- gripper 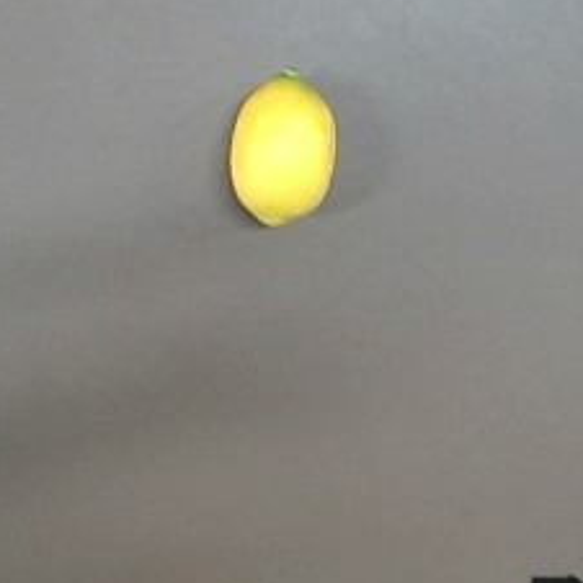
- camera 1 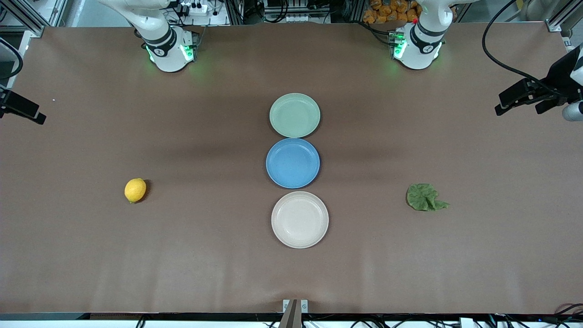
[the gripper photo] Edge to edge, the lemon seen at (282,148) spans 6.3 centimetres.
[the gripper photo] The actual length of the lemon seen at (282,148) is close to 9.0 centimetres.
